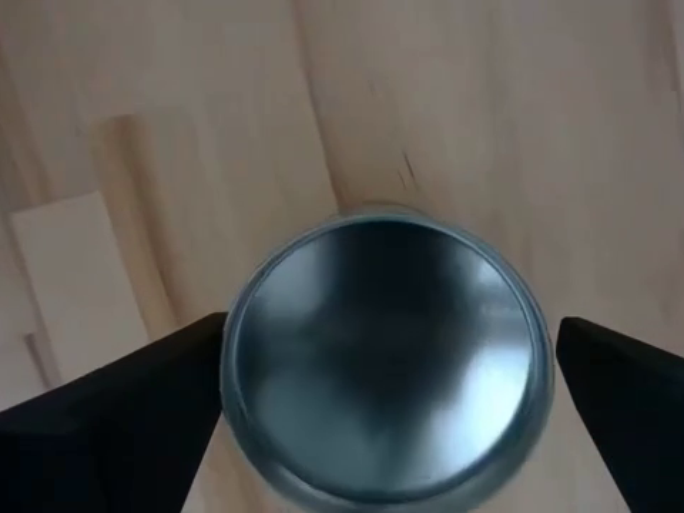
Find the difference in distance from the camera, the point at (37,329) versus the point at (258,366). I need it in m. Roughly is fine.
0.10 m.
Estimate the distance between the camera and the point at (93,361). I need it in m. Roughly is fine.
0.20 m.
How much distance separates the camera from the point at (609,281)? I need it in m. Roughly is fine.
0.18 m.
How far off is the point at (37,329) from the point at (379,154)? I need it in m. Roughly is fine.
0.16 m.
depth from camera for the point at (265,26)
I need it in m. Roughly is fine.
0.18 m.
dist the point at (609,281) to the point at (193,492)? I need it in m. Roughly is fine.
0.20 m.
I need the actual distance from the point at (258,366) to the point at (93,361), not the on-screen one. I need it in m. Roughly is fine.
0.14 m.
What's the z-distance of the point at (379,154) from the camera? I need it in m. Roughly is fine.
0.18 m.
